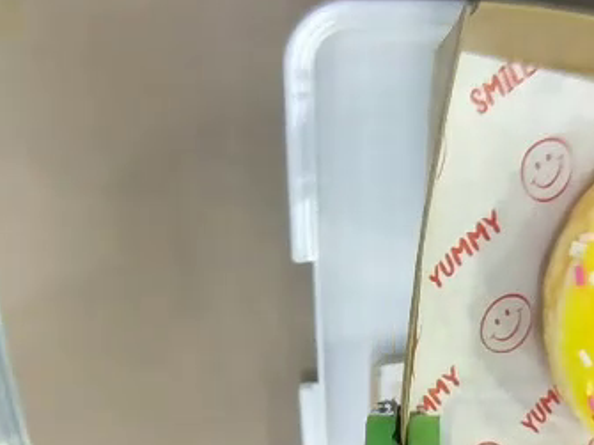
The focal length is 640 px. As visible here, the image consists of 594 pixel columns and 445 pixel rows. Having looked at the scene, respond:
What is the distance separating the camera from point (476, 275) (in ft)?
0.51

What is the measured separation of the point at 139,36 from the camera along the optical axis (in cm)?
44.8

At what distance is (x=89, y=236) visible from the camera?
482 millimetres

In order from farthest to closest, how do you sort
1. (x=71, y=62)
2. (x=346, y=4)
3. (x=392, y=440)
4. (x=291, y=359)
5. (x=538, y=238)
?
1. (x=291, y=359)
2. (x=71, y=62)
3. (x=346, y=4)
4. (x=538, y=238)
5. (x=392, y=440)

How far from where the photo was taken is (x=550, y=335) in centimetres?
15.0

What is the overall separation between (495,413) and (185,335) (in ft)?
1.20

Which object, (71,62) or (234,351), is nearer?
(71,62)

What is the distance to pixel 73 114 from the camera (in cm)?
46.2

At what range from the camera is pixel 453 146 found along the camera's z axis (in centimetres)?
15.0

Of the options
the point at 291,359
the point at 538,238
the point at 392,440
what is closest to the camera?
the point at 392,440

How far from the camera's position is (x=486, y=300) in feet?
0.52

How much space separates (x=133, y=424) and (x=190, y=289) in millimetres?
135

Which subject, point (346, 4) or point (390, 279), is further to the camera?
point (390, 279)

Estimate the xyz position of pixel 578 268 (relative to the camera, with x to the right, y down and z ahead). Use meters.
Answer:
(0.066, 0.010, 0.140)

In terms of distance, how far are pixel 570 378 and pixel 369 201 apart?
0.32 meters

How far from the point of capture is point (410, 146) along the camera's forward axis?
45.0 cm

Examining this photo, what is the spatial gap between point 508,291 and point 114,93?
0.37m

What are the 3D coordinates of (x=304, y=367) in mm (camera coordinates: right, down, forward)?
(5, 114, 500)

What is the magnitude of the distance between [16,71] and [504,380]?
1.414ft

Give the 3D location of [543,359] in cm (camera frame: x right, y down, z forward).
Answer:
(6.6, 3.6, 16.2)

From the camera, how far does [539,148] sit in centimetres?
15.5

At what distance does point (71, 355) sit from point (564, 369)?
1.461 ft

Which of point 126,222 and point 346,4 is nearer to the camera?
point 346,4
